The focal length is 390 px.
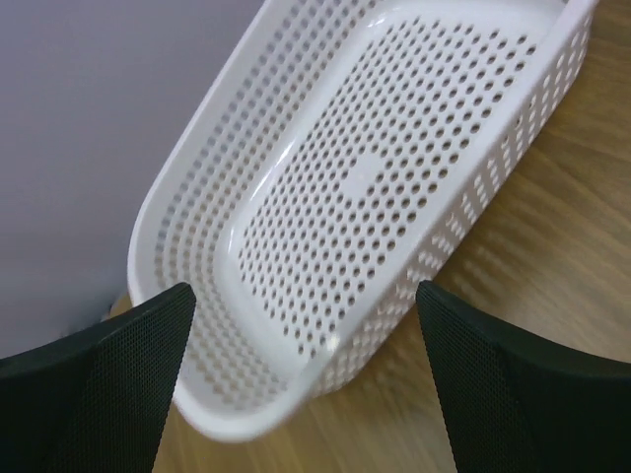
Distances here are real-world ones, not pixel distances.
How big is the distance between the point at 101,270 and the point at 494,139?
1.613 ft

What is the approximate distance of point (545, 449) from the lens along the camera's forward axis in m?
0.07

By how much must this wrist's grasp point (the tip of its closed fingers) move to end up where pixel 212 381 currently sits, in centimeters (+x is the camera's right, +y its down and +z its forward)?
(-5.8, 6.7, 8.6)

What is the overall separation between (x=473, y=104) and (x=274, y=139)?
0.17 metres

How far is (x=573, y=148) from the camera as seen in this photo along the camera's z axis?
0.717ft

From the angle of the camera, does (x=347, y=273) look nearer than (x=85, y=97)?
Yes

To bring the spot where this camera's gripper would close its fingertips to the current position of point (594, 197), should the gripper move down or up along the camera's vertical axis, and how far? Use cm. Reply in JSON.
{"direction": "up", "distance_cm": 4.1}

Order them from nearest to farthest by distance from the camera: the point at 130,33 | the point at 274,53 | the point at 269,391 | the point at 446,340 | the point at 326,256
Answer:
the point at 446,340 → the point at 269,391 → the point at 326,256 → the point at 274,53 → the point at 130,33

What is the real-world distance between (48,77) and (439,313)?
0.38 m

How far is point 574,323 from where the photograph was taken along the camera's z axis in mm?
194

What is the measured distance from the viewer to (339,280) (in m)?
0.27

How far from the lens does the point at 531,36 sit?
240 millimetres

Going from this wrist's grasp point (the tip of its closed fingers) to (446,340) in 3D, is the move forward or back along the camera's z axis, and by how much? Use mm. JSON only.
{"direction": "back", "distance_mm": 33}

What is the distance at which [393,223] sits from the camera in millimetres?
261

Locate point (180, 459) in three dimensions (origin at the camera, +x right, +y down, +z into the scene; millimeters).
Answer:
(-120, 194, 339)

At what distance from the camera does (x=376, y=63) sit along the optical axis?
0.32 m

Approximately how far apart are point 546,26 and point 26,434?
0.30m

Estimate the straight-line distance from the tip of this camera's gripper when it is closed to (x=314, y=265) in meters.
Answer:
0.14

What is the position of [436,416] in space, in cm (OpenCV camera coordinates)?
(6.8, 10.1, 22.1)

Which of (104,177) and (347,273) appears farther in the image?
(104,177)

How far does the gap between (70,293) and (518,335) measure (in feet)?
1.82

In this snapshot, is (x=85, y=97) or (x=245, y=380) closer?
(x=245, y=380)

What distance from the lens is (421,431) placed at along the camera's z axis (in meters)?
0.22

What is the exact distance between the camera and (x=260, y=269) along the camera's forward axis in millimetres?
330

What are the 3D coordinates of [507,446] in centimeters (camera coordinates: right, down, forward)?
(3.9, 4.2, 7.9)

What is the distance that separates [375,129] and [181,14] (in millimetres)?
212

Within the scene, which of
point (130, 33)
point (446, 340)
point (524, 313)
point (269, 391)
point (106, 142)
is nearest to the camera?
point (446, 340)
